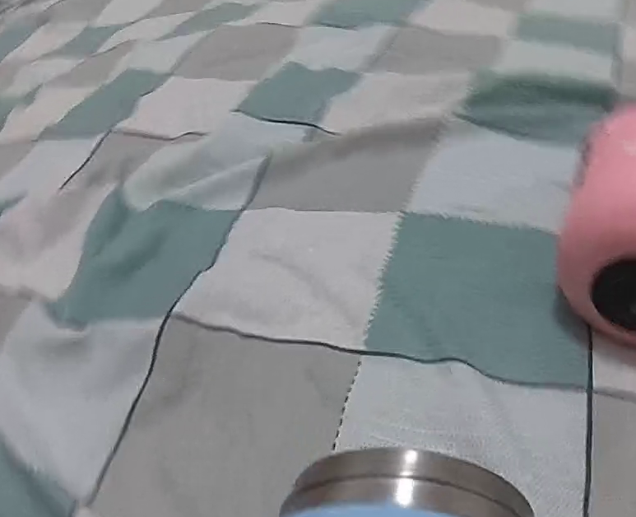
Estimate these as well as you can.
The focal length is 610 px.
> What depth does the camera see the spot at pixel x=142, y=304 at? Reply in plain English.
It's about 0.314 meters away.
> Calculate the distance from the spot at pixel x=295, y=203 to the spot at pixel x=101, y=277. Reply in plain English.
I get 0.120 meters.
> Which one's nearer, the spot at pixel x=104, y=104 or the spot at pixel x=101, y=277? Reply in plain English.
The spot at pixel x=101, y=277 is closest.
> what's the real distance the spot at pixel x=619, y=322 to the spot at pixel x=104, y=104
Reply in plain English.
Just about 0.487 meters.
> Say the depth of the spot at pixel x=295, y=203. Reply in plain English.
Depth: 0.366 meters.
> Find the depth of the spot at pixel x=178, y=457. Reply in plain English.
Around 0.245 meters.
